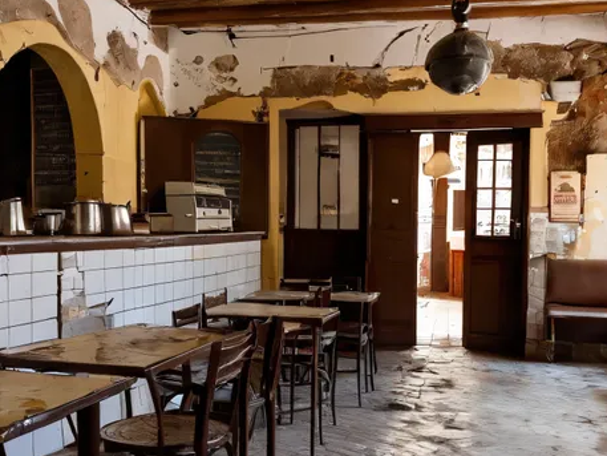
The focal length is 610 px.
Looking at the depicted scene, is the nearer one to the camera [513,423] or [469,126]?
[513,423]

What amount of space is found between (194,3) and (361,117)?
78.9 inches

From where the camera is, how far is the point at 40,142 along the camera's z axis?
617cm

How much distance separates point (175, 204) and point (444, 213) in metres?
7.42

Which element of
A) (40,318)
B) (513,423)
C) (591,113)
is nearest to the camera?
(40,318)

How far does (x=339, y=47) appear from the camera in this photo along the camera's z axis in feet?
21.5

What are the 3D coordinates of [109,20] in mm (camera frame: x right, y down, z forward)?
(-1693, -1823, 5607)

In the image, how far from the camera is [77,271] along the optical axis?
3532 mm

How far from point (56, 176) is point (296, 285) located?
8.36 ft

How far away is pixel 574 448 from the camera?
351cm

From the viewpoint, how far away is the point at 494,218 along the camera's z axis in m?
6.39

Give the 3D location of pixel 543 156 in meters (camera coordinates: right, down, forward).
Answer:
(2.46, -0.73, 6.05)

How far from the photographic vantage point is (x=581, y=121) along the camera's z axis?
5985 millimetres

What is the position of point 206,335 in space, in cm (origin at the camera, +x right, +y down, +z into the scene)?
(-41, 47, 267)

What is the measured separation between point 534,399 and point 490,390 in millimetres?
383

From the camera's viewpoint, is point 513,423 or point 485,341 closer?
point 513,423

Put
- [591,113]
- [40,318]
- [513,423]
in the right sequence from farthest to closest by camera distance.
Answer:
1. [591,113]
2. [513,423]
3. [40,318]

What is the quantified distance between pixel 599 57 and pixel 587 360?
3.05m

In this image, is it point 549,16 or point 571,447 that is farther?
point 549,16

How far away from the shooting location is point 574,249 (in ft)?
19.6

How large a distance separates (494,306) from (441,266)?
17.8 ft

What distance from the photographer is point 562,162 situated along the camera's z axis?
237 inches

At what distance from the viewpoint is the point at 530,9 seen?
226 inches
